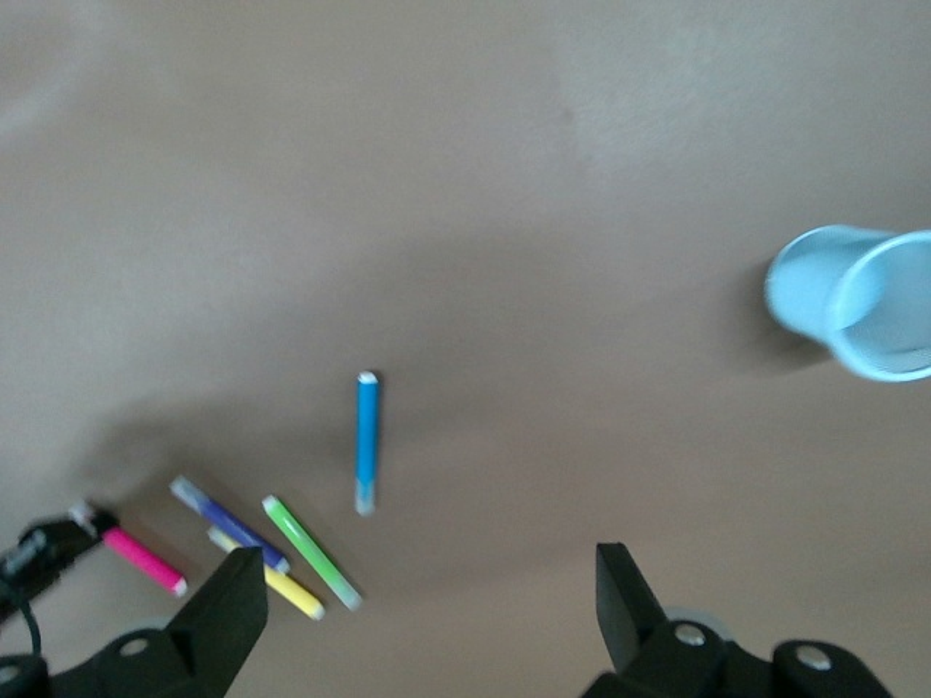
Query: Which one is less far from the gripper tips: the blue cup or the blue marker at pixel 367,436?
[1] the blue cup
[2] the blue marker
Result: 2
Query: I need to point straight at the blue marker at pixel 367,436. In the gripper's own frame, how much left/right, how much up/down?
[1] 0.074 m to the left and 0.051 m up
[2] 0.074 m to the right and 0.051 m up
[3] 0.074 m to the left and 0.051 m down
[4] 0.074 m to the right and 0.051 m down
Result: 3
